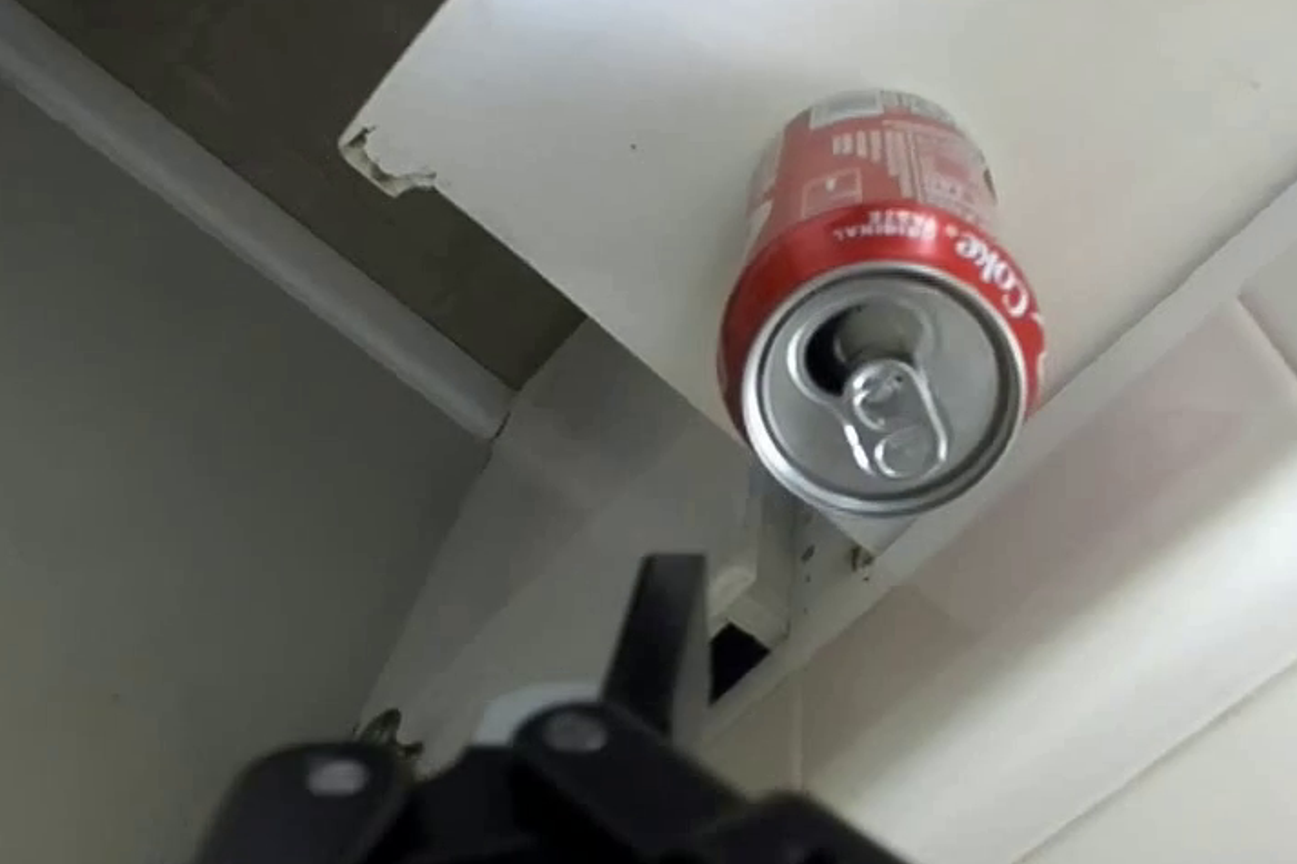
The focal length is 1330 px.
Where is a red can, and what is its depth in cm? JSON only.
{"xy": [881, 351], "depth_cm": 26.2}
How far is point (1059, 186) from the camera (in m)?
0.352
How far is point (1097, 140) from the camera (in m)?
0.346
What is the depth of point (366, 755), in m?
0.109
